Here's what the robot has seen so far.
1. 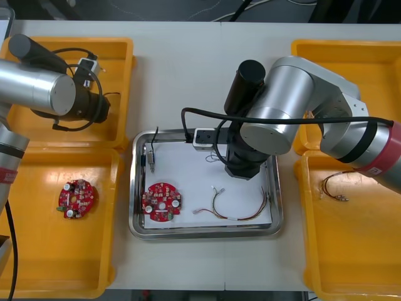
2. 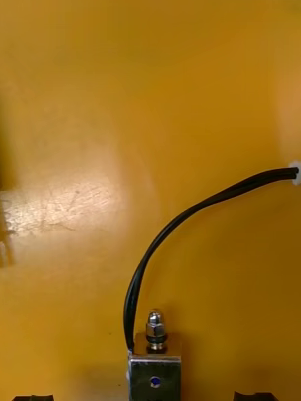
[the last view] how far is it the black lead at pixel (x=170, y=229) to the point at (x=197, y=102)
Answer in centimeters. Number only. 3.9
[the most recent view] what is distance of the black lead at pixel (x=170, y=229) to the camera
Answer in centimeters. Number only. 10.5
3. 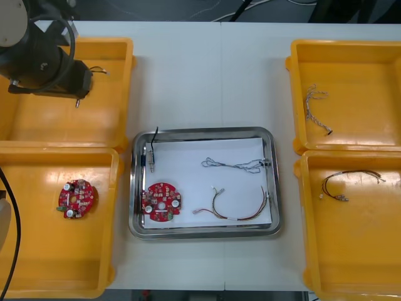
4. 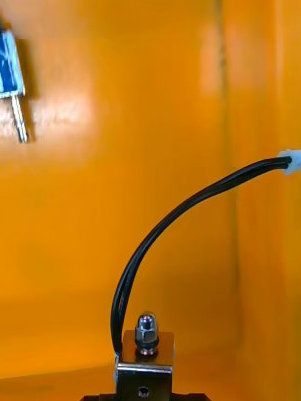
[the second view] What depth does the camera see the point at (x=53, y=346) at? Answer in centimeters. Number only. 11.8
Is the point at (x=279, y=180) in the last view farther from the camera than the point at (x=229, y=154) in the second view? Yes.
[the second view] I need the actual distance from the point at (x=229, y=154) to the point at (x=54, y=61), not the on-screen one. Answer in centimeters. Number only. 5.8
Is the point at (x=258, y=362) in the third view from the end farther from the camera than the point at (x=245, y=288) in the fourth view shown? No.
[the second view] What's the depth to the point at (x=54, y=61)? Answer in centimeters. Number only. 11.7
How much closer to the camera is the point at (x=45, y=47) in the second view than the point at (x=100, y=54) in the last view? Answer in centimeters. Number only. 9.2
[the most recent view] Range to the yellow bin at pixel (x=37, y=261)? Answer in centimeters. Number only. 22.9
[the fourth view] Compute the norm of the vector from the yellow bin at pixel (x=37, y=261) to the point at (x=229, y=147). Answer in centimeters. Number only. 12.9
